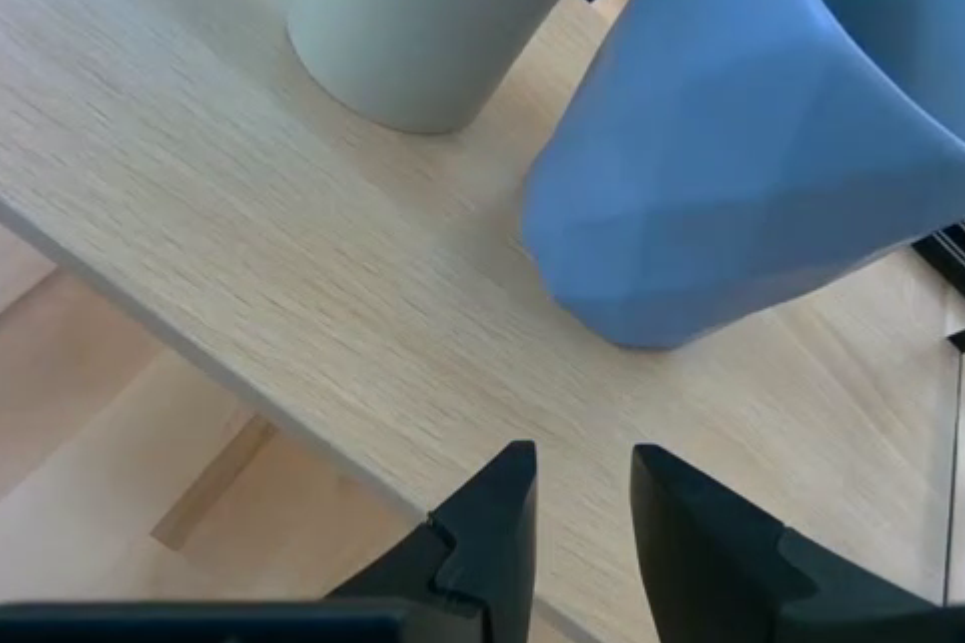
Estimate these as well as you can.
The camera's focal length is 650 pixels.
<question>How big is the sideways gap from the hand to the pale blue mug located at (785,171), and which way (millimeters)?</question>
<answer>35 mm right</answer>
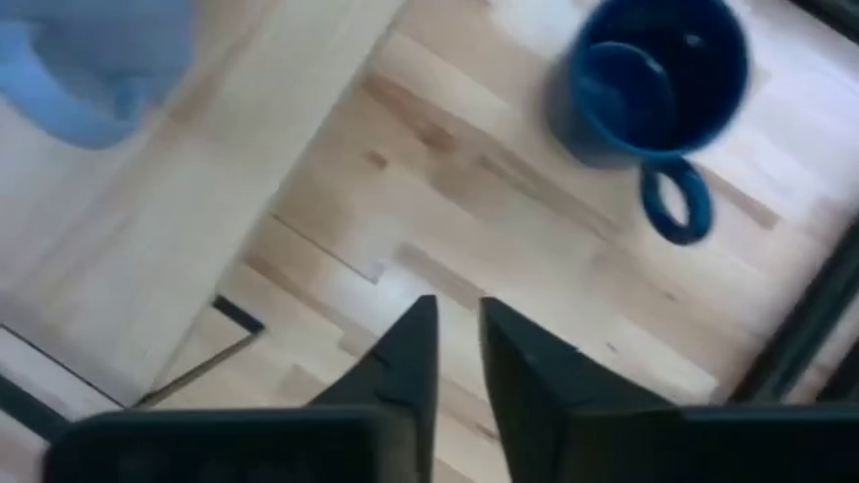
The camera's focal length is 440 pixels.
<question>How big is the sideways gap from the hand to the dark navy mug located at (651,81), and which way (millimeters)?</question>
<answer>158 mm right</answer>
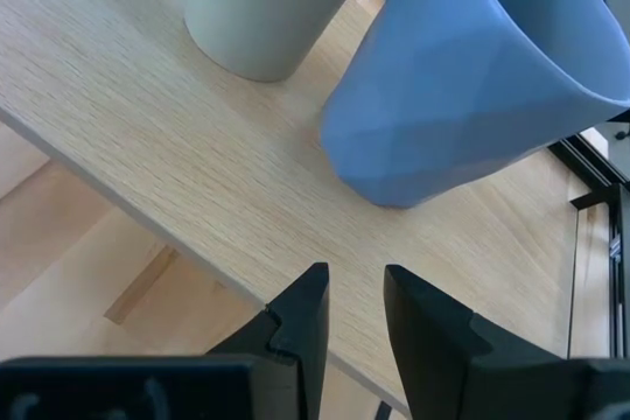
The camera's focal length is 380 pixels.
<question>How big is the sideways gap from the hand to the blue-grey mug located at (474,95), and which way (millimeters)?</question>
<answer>34 mm right</answer>
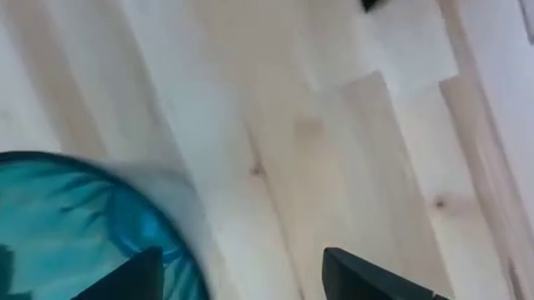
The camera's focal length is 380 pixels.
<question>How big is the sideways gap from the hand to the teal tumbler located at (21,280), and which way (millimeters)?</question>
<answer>143 mm left</answer>
